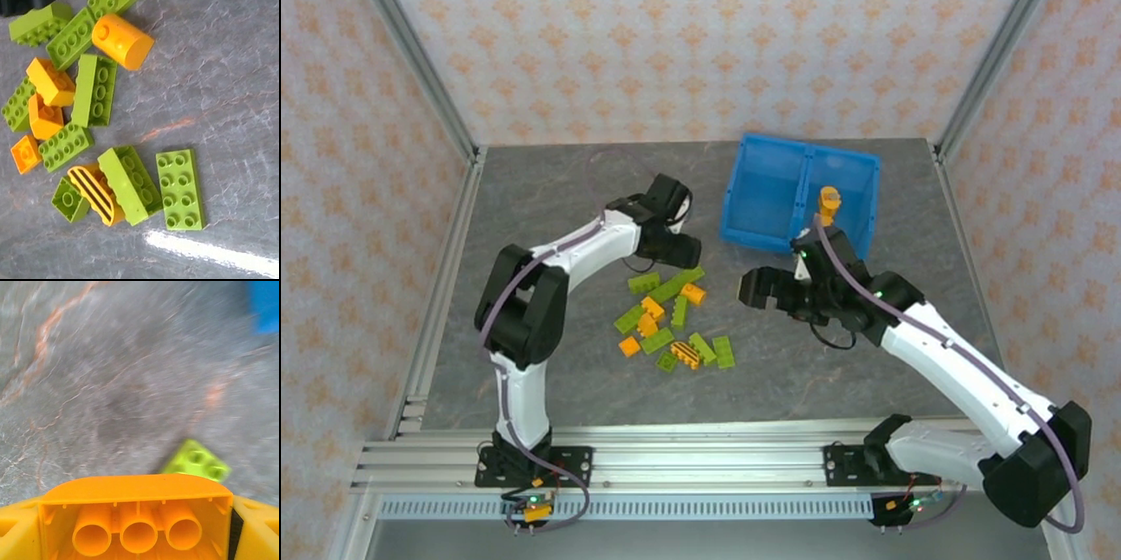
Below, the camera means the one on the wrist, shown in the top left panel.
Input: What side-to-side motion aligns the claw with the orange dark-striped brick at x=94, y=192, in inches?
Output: Left: 1.5in
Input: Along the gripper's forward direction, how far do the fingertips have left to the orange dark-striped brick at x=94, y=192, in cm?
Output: 16.2cm
